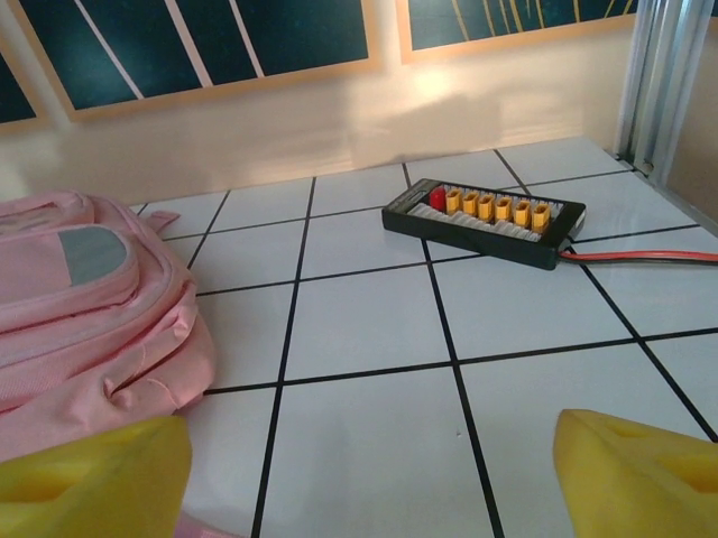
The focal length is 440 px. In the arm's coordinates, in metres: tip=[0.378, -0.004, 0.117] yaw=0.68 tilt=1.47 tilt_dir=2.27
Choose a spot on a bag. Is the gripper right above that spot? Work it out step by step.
Bag: pixel (79, 314)
Where the gripper would land: below the image
Offset right in the image ~ -0.145 m
Offset up in the image ~ 0.110 m
Image right, in the arm's axes = (cos(yaw), sin(yaw)) = (cos(0.68), sin(0.68)) = (0.778, 0.629)
Image up, in the arm's axes = (-sin(yaw), cos(yaw)) = (-0.629, 0.778)
Move = offset right * image right + offset up * image up = -0.145 * (0.778, 0.629) + 0.110 * (-0.629, 0.778) = (-0.182, -0.006) m
Target = tip + move = (0.378, -0.004) + (-0.182, -0.006) = (0.196, -0.010) m
Distance to move = sqrt((-0.182)**2 + (-0.006)**2) = 0.182 m
Lined up (within 0.02 m)? 0.182 >= 0.02, so no
